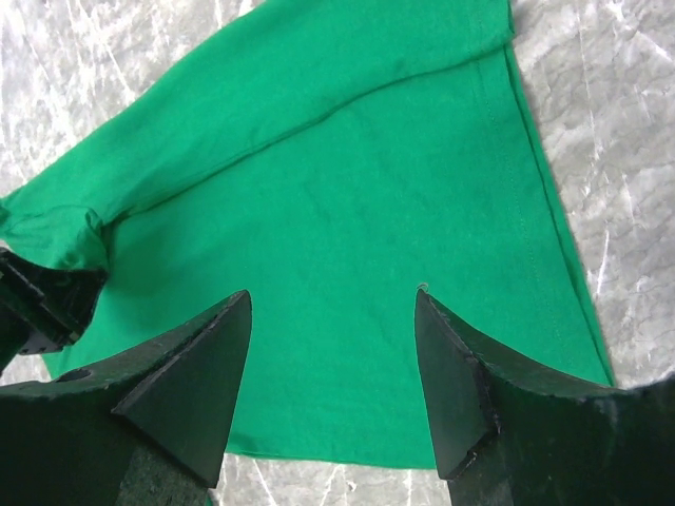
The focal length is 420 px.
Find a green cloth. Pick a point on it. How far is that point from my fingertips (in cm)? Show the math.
Where the fingertips would meet: pixel (330, 302), depth: about 14.9 cm
Green cloth: pixel (339, 155), depth: about 27.9 cm
Ahead = object depth - fingertip depth = 27.9 - 14.9 = 13.0 cm
Right of the fingertips: about 0.1 cm
Down from the fingertips: about -8.3 cm
Straight-line distance = sqrt(ahead^2 + right^2 + down^2) = sqrt(13.0^2 + 0.1^2 + (-8.3)^2) = 15.4 cm
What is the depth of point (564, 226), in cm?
21.7
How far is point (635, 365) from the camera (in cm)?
20.8
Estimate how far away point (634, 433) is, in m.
0.040
